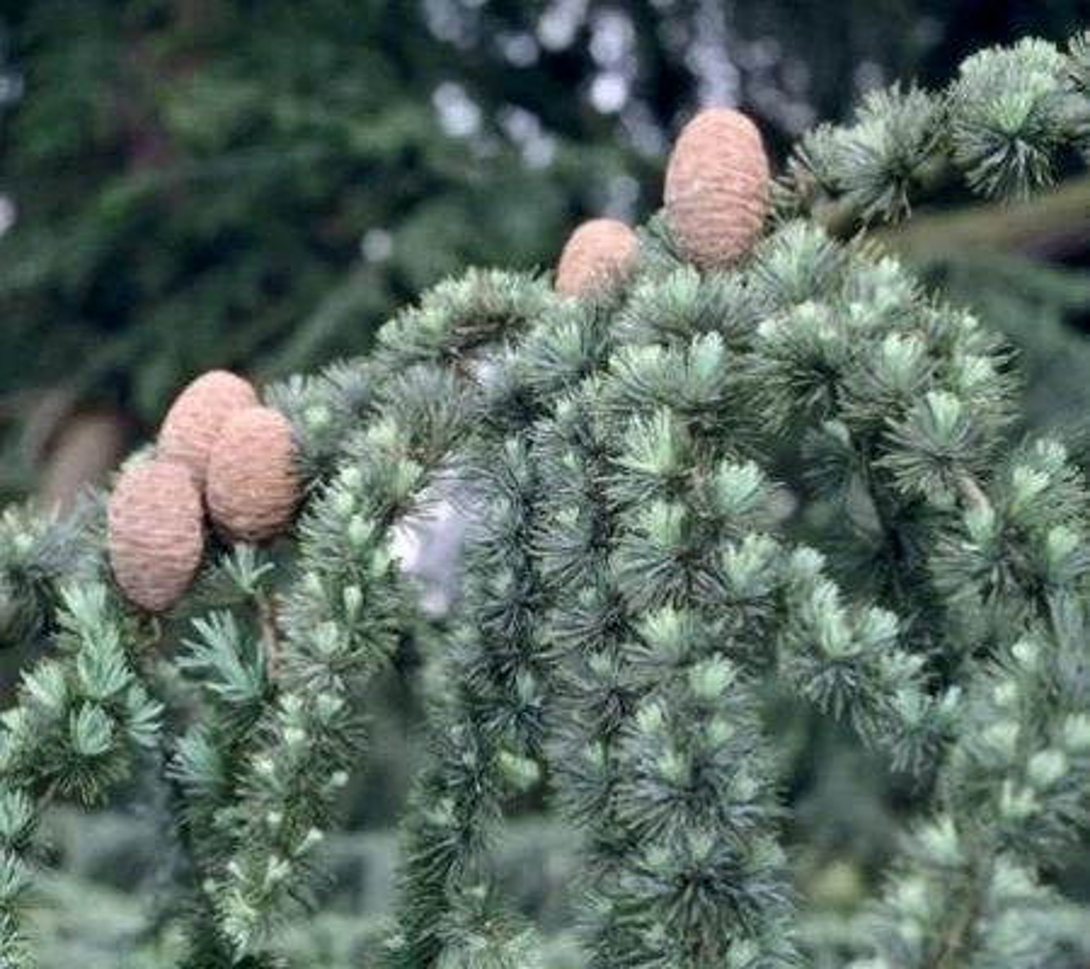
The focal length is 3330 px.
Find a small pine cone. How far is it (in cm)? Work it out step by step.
Position in the image: (718, 187)
Edges: (710, 265), (723, 110)
Size in pixels = sqrt((723 - 710)**2 + (265 - 110)**2) = 156 px
True size ~ 7.3 cm
Depth = focal length * true size / size in pixels = 3330 * 7.3 / 156 = 155.8 cm
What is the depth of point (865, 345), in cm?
144.1
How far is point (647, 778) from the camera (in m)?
1.363
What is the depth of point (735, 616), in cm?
138.3
